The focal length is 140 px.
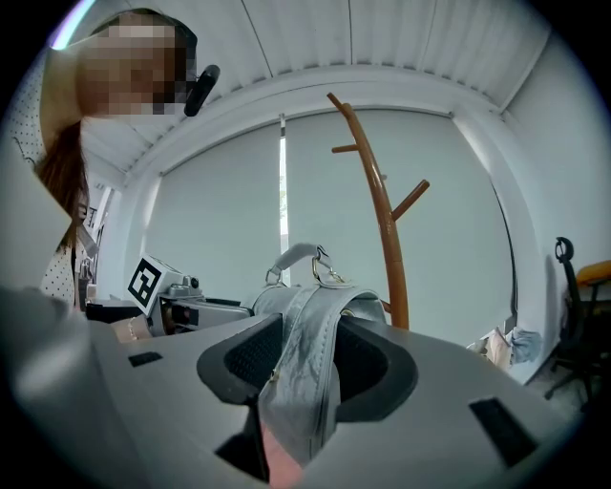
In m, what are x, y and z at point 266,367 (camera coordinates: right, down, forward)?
(-0.027, 0.082, 0.077)

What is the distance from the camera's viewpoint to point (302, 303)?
10.8 cm

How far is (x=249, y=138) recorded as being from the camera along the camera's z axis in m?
1.076

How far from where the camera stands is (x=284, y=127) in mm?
1028

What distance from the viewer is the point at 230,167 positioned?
1036mm

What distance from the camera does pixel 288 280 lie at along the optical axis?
749mm

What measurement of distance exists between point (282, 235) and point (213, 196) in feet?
2.337

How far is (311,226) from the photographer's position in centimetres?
79.8

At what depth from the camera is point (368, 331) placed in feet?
0.228

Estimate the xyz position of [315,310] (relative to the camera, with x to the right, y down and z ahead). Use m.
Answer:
(0.006, 0.050, 0.100)

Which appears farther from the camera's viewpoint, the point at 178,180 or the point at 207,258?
the point at 178,180

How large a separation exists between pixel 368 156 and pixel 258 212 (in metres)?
0.747

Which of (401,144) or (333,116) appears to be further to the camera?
(333,116)

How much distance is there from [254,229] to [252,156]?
64.3cm

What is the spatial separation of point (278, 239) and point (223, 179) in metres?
0.741

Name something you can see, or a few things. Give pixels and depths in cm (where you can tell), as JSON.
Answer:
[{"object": "coat rack", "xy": [376, 206], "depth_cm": 26.9}, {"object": "backpack", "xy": [310, 372]}]

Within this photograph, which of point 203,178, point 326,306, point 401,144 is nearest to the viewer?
point 326,306

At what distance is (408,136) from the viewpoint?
0.836 meters
